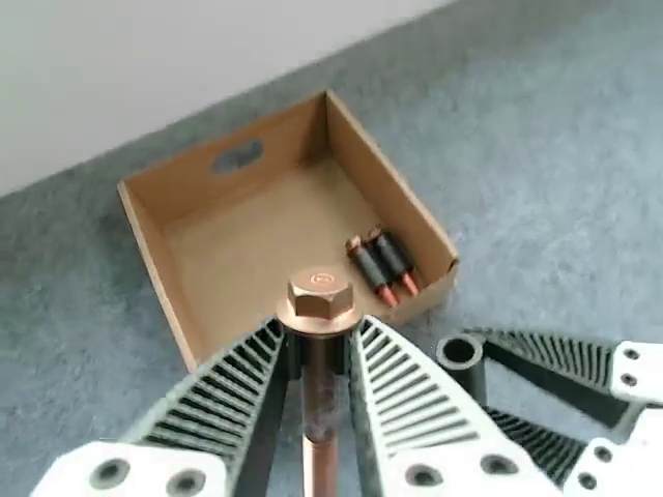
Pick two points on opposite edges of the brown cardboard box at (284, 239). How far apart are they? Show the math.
True span ≈ 18.3 cm
Edges: (157, 293), (407, 188)
Span in pixels = √((407 − 157)² + (293 − 188)²) = 271 px
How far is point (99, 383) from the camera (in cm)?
35.1
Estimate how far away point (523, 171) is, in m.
0.420
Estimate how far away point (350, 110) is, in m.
0.469
